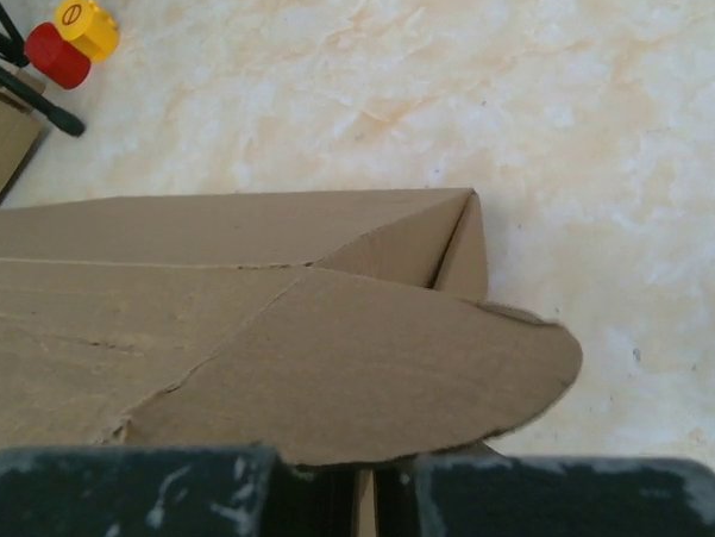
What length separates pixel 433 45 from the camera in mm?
363

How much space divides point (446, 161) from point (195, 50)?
270 millimetres

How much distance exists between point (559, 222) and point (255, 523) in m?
0.287

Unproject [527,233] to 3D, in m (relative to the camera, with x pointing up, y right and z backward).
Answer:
(0.020, 0.098, -0.293)

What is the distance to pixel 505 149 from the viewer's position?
0.316 m

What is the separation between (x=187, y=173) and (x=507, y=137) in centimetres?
24.9

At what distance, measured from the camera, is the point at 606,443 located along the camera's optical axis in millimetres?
244

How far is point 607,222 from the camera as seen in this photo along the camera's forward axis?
27.8 cm

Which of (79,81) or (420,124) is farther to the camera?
(79,81)

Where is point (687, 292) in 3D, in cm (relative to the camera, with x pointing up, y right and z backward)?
(-1.2, 16.7, -25.1)

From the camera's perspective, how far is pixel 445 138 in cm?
33.4

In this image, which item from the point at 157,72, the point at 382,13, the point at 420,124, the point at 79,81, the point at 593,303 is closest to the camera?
the point at 593,303

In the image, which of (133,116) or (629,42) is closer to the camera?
(629,42)

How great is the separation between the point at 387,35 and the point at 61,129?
307 mm

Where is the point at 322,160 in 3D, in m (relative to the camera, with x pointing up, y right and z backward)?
(0.077, -0.024, -0.368)

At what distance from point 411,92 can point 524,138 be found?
0.089 m

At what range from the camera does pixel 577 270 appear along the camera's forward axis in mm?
275

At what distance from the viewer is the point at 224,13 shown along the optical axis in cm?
46.3

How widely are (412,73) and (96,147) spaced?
0.965 feet

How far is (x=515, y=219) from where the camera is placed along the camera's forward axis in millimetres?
298

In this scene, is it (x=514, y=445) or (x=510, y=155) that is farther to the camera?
(x=510, y=155)

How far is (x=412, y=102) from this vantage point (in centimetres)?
35.4

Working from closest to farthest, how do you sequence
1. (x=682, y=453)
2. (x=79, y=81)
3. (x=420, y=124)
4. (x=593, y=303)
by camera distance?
(x=682, y=453)
(x=593, y=303)
(x=420, y=124)
(x=79, y=81)
